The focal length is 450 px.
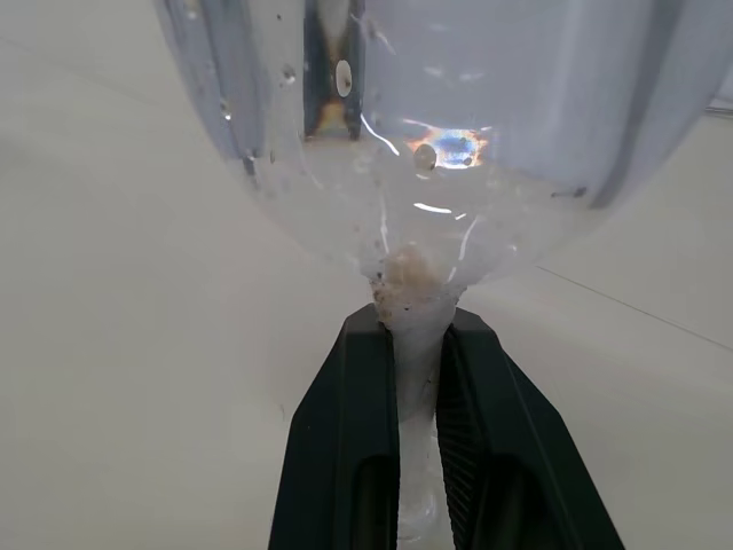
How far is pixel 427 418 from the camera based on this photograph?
0.083m

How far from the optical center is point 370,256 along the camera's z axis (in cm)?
6.9

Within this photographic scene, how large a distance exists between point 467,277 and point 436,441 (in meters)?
0.034

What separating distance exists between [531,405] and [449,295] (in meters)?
0.020

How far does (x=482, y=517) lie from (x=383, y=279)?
0.037 m

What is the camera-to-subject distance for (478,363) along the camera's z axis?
0.071 m

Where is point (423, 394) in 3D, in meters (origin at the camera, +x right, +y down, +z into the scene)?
(0.010, 0.021, 0.082)

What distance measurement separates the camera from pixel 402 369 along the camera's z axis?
0.258ft

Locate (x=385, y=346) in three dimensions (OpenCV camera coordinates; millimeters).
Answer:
(3, 11, 73)

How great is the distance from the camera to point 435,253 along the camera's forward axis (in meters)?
0.068

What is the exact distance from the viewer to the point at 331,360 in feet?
0.238

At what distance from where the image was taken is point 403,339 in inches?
3.01

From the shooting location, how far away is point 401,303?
73mm

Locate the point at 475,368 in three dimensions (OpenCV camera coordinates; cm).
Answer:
(1.7, 1.4, 7.0)

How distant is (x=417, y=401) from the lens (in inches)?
3.21
